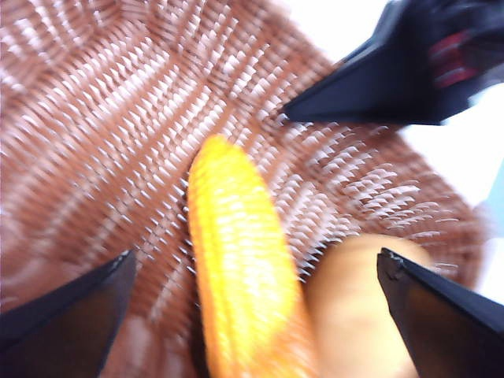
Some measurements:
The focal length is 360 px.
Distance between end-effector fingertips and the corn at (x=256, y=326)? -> About 56 mm straight-line.
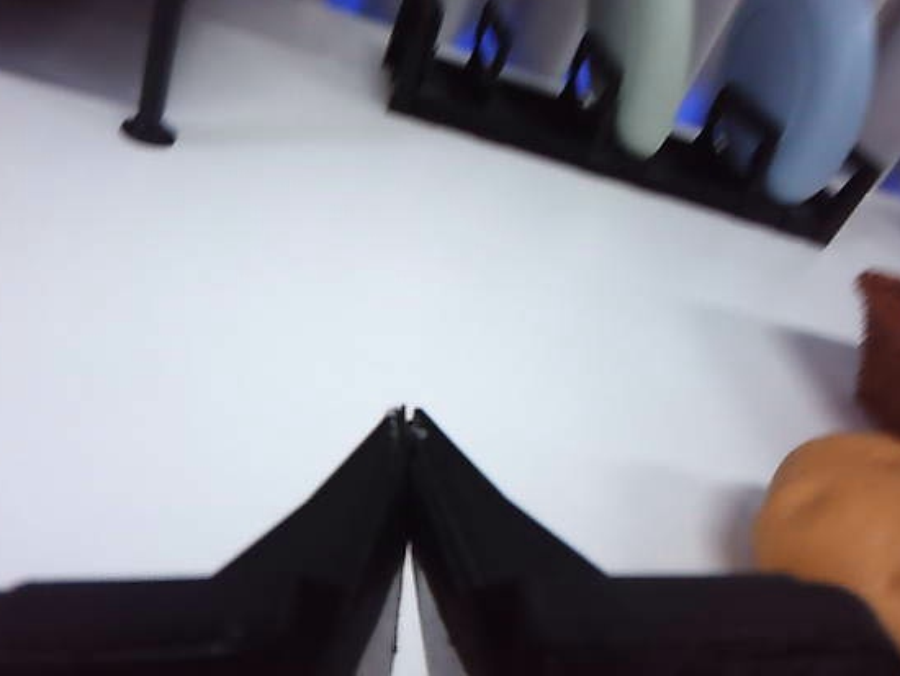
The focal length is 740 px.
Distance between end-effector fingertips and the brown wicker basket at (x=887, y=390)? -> About 393 mm straight-line.
